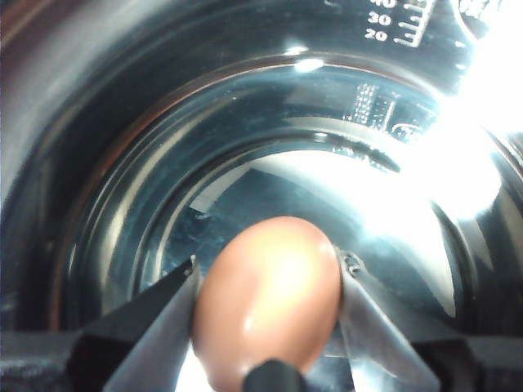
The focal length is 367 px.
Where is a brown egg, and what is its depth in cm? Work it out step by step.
Pixel: (268, 286)
Edges: (194, 322), (342, 280)
Span in pixels = sqrt((342 - 194)**2 + (322 - 280)**2) = 154 px
True span ~ 4.6 cm
Depth = focal length * true span / span in pixels = 367 * 4.6 / 154 = 11.0 cm
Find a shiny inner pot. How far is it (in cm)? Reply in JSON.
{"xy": [123, 163], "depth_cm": 14.3}
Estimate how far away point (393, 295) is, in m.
0.10
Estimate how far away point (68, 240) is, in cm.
13.9
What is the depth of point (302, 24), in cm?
11.5
